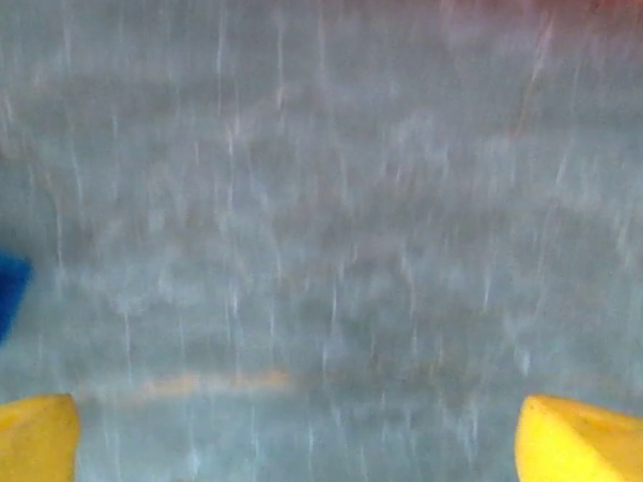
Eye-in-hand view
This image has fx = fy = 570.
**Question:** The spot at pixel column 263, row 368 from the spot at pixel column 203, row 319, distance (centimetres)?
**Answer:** Straight line: 3 cm.

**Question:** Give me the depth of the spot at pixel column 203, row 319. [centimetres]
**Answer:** Its depth is about 19 cm.

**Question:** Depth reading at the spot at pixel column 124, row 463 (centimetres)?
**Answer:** I'd say 20 cm.

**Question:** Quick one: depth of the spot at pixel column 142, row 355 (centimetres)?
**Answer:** The depth is 20 cm.

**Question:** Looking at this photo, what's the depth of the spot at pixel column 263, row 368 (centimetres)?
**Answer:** 19 cm from the camera.

